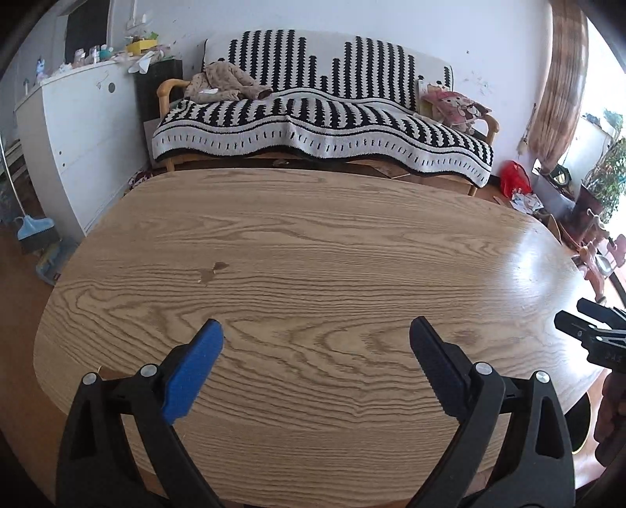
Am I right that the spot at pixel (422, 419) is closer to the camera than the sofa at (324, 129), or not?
Yep

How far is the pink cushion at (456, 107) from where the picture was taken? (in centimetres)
95.1 centimetres from the camera.

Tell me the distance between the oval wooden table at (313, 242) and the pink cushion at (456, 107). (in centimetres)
approx 125.8 centimetres

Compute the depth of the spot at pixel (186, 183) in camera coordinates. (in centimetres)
Around 43.2 centimetres.

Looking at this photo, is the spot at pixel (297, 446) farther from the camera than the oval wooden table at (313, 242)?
Nope

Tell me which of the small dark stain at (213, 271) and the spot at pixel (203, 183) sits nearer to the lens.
Pretty sure it's the small dark stain at (213, 271).

